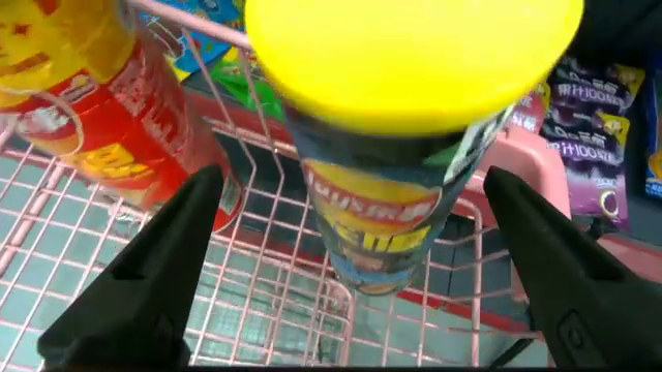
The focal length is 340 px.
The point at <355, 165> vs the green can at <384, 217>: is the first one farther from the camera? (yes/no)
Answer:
no
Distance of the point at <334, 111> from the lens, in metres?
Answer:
~0.070 m
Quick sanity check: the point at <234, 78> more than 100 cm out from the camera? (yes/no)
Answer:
no
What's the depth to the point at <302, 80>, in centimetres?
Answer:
~7.2 cm
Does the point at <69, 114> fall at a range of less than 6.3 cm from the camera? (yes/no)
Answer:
no
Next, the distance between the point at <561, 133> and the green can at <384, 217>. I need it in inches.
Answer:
~17.3 in
